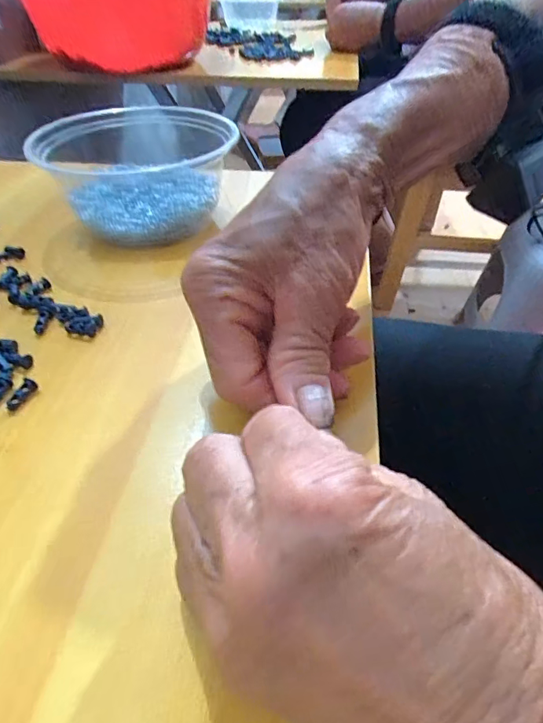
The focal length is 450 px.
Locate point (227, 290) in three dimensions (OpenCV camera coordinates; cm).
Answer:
(-1.6, -2.7, 16.9)

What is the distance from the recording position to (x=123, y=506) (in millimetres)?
174

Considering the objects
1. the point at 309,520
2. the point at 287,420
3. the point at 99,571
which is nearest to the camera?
the point at 309,520

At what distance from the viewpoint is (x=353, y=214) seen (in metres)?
0.174

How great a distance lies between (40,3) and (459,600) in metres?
0.859

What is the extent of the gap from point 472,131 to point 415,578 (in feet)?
0.713

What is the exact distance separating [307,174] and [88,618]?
174 millimetres

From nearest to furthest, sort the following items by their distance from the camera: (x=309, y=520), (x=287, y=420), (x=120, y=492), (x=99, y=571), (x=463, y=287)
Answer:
(x=309, y=520) < (x=287, y=420) < (x=99, y=571) < (x=120, y=492) < (x=463, y=287)

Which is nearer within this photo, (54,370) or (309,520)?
(309,520)

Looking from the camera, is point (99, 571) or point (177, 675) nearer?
point (177, 675)

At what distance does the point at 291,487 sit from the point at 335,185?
12.2cm

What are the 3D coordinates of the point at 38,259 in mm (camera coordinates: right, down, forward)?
(-158, -69, 304)

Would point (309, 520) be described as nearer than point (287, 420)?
Yes

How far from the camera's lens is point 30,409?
0.208 meters

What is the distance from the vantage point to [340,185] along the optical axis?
0.173 m

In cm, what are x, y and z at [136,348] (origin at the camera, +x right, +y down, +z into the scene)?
(-7.3, -0.7, 24.3)

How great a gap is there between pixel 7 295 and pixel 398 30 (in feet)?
2.556

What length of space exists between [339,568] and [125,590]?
0.306 ft

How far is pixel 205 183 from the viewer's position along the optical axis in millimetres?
315

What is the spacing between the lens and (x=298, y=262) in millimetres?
169

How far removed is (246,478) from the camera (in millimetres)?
120

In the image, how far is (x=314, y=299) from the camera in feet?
0.553

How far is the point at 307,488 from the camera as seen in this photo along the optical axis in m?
0.098
